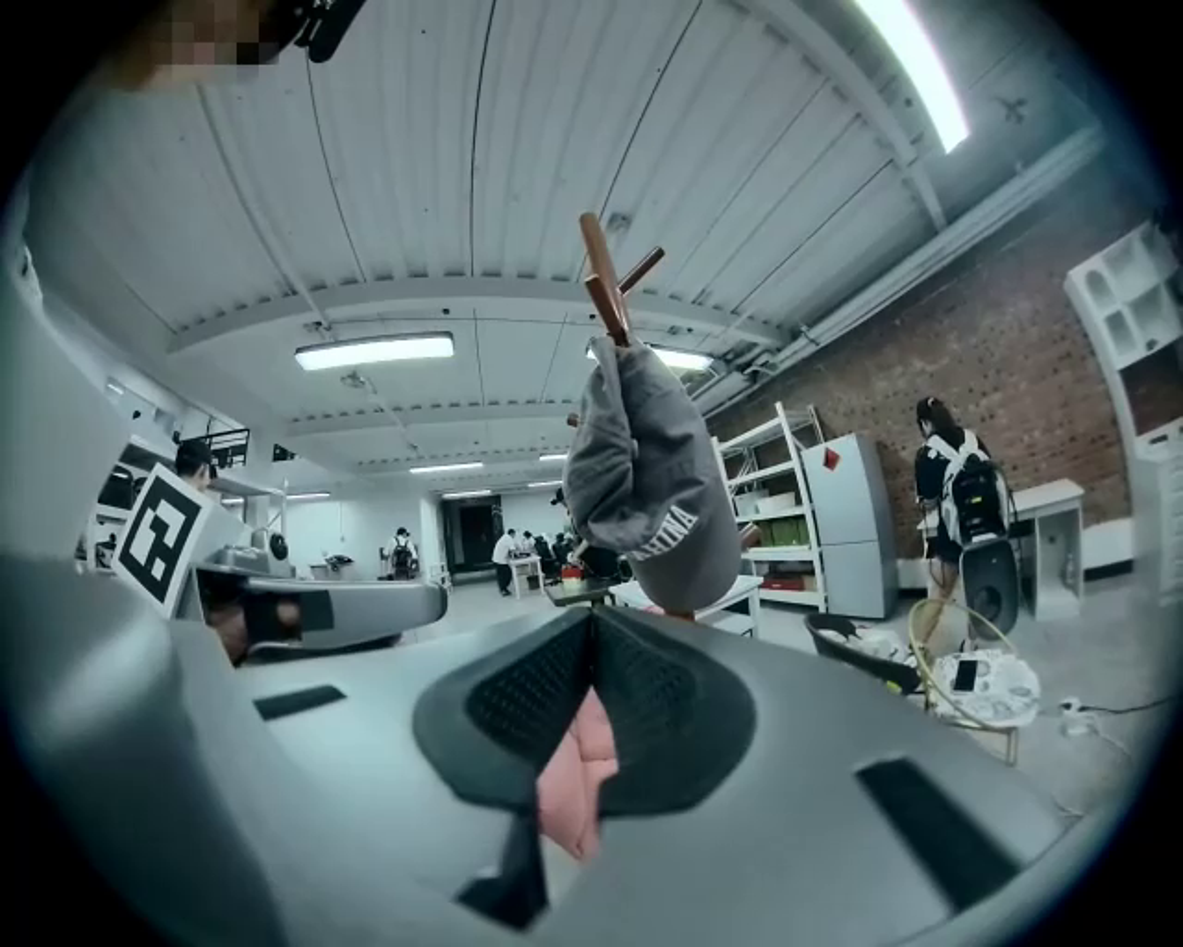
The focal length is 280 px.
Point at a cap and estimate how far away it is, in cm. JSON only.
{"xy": [642, 485], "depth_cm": 23.1}
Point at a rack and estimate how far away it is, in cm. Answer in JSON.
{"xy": [786, 435], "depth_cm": 206.4}
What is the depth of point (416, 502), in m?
4.562
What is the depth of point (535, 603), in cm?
412.4
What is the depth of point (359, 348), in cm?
135.1
